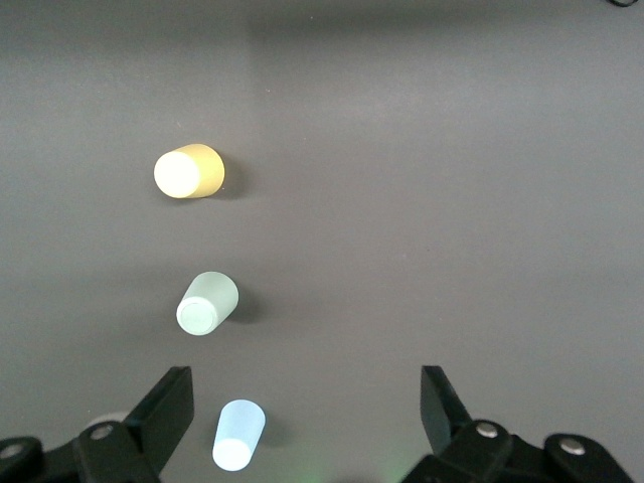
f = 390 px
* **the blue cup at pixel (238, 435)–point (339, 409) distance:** 0.171 m
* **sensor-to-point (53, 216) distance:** 0.570 m
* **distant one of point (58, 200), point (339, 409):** Point (339, 409)
